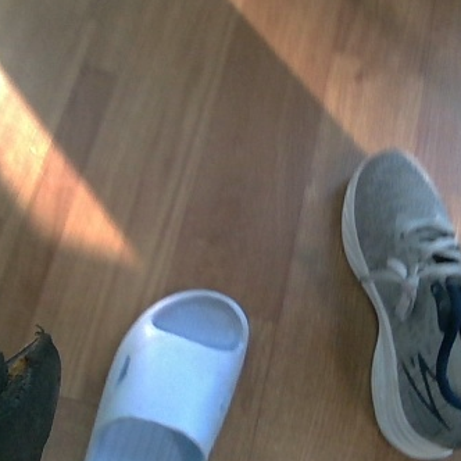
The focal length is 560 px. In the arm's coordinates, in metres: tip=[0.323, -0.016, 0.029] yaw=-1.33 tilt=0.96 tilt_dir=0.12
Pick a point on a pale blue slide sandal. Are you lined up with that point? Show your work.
Pale blue slide sandal: at (150, 425)
Where the gripper would land if it went straight down: (147, 457)
Offset right in the image ≈ 0.001 m
Offset up in the image ≈ 0.024 m
Image right, in the arm's axes = (cos(yaw), sin(yaw)) = (cos(-1.33), sin(-1.33)) = (0.238, -0.971)
Image up, in the arm's axes = (-sin(yaw), cos(yaw)) = (0.971, 0.238)
Move = offset right · image right + offset up · image up = 0.001 · (0.238, -0.971) + 0.024 · (0.971, 0.238) = (0.024, 0.005) m
New position = tip + move = (0.323, -0.016) + (0.024, 0.005) = (0.347, -0.011) m
Length of the move = √(0.024² + 0.005²) = 0.025 m
Lined up (within 0.02 m)? 0.025 ≥ 0.02, so no
